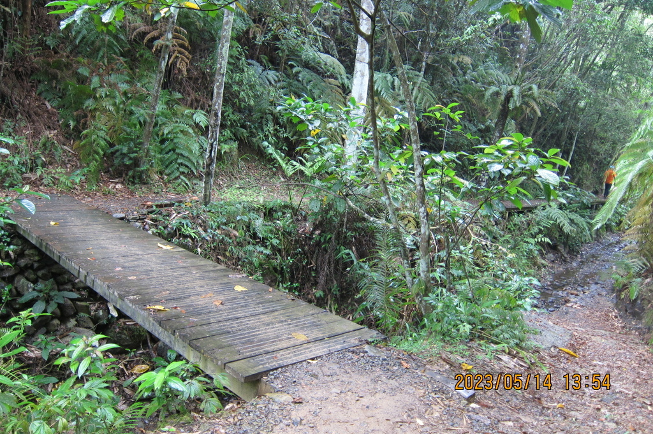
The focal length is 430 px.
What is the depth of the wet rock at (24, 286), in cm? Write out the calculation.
Opposite edges: (16, 275), (28, 292)
Real size ~ 23.6 cm
Size in the image = sqrt((28 - 16)**2 + (292 - 275)**2) = 21 px
Depth = focal length * real size / size in the image = 430 * 23.6 / 21 = 483.2 cm
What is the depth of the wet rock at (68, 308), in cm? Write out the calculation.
Opposite edges: (64, 298), (74, 314)
Real size ~ 21.8 cm
Size in the image = sqrt((74 - 64)**2 + (314 - 298)**2) = 19 px
Depth = focal length * real size / size in the image = 430 * 21.8 / 19 = 493.4 cm
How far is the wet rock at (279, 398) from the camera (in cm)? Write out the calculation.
Opposite edges: (265, 394), (293, 399)
Real size ~ 15.8 cm
Size in the image = sqrt((293 - 265)**2 + (399 - 394)**2) = 28 px
Depth = focal length * real size / size in the image = 430 * 15.8 / 28 = 242.6 cm
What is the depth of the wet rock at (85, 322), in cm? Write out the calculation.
Opposite edges: (76, 321), (93, 321)
Real size ~ 18.9 cm
Size in the image = 93 - 76 = 17 px
Depth = focal length * real size / size in the image = 430 * 18.9 / 17 = 478.1 cm
